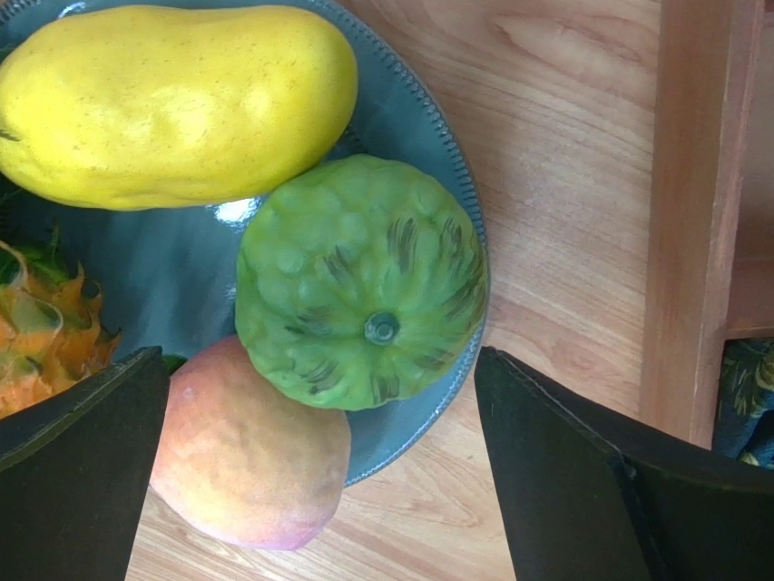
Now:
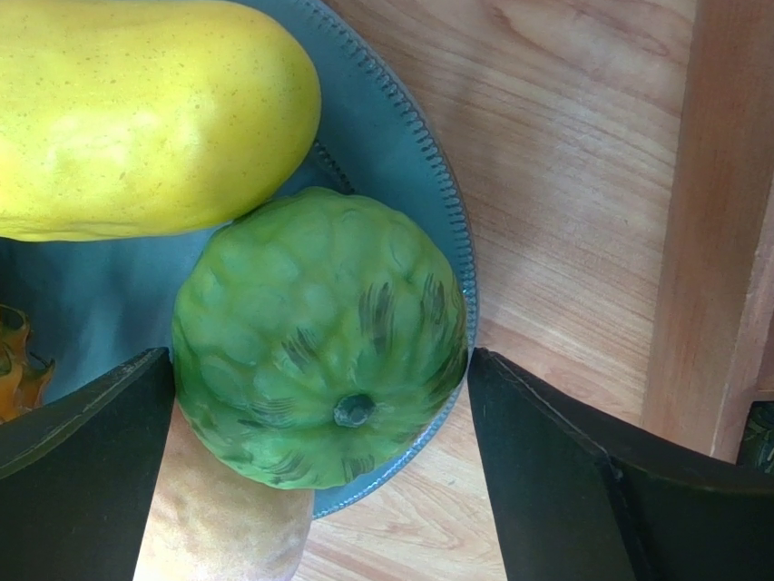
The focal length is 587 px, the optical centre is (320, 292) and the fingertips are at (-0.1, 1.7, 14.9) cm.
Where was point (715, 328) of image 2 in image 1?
[691, 279]
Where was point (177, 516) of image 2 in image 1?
[239, 438]
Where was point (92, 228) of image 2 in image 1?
[172, 187]
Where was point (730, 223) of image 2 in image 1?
[695, 187]
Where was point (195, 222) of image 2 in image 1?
[257, 179]
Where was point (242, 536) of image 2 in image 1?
[294, 459]
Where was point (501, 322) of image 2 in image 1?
[510, 298]
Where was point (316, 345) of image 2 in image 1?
[351, 260]
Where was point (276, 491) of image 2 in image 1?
[320, 419]
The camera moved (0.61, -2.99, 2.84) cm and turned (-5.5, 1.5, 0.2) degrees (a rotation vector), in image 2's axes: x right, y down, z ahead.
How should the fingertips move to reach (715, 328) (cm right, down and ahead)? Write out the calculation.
In image 1: (691, 279)
Lens distortion: small
With the camera's turn undone = (691, 279) rotated by (5.5, -1.5, -0.2) degrees = (672, 222)
Shift in y = 222 - 328 = -106 px
Pixels from centre = 222 - 292 = -70 px
Depth = (focal length · move down - pixels from centre · move ahead) / shift = (587 · (-2.99) - (-70) · 2.84) / (-106) = (-1755.13 - (-198.8)) / (-106) = -1556.33 / (-106) = 14.7 cm
Right of the camera = (x - centre x) · depth / focal length = (715 - 320) · 14.7 / 587 = 9.9 cm
Down from the camera = (y - centre y) · depth / focal length = (328 - 292) · 14.7 / 587 = 0.9 cm
From the fingertips = (right, down, depth) - fingertips = (9.9, 0.9, 14.7) - (-0.1, 1.7, 14.9) = (10.0, -0.8, -0.2) cm
Between the fingers? no
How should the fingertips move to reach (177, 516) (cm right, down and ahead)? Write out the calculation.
In image 1: (239, 438)
Lens distortion: small
With the camera's turn undone = (239, 438) rotated by (5.5, -1.5, -0.2) degrees = (225, 380)
Shift in y = 380 - 516 = -136 px
Pixels from centre = 380 - 292 = 88 px
Depth = (focal length · move down - pixels from centre · move ahead) / shift = (587 · (-2.99) - 88 · 2.84) / (-136) = (-1755.13 - 249.92) / (-136) = -2005.05 / (-136) = 14.7 cm
Right of the camera = (x - centre x) · depth / focal length = (177 - 320) · 14.7 / 587 = -3.6 cm
Down from the camera = (y - centre y) · depth / focal length = (516 - 292) · 14.7 / 587 = 5.6 cm
From the fingertips = (right, down, depth) - fingertips = (-3.6, 5.6, 14.7) - (-0.1, 1.7, 14.9) = (-3.5, 3.9, -0.2) cm
Between the fingers? no
